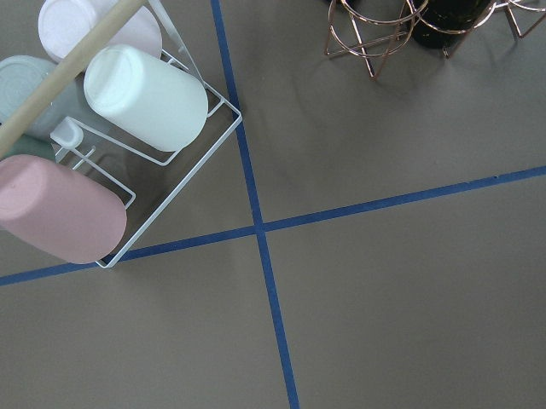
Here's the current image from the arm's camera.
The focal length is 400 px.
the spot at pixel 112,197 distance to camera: 37.3 centimeters.
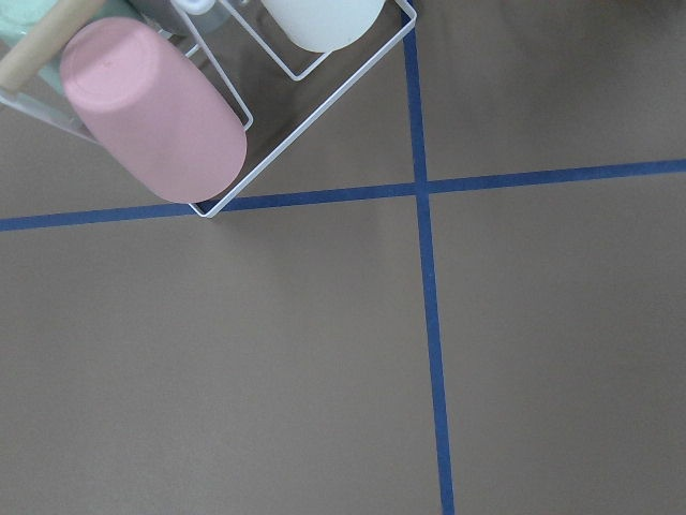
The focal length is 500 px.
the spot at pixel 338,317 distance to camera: 39.1 centimeters.
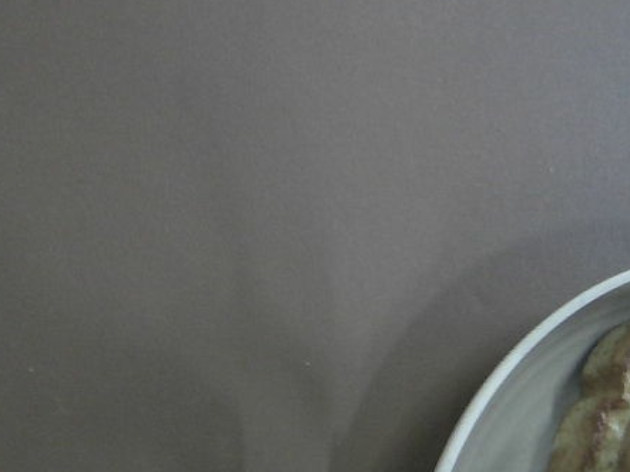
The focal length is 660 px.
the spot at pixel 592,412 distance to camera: 18.2 centimeters.
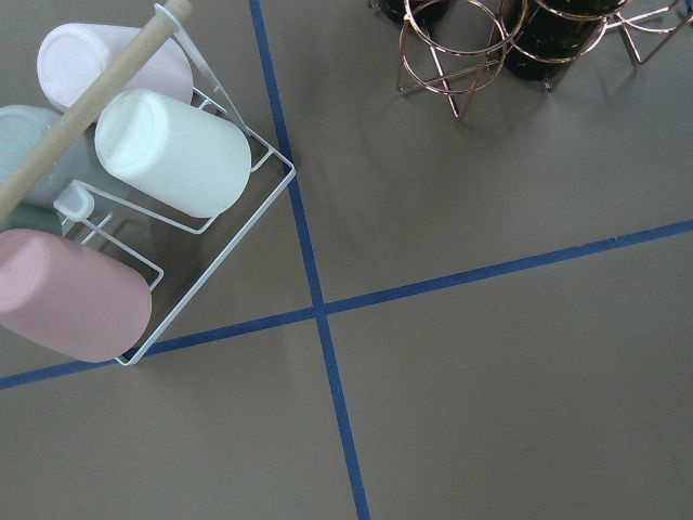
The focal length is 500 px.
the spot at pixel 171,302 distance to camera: 44.7 centimeters.
